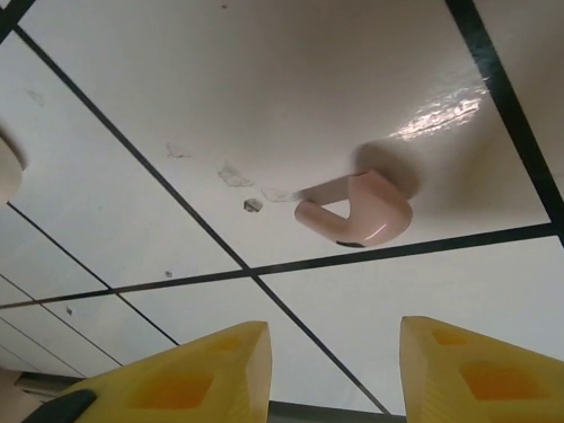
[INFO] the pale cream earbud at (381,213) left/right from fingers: right by 1.0 cm
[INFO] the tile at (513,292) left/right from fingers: right by 4.6 cm
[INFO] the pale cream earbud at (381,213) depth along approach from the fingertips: 1.5 cm
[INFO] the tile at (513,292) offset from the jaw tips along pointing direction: 2.1 cm
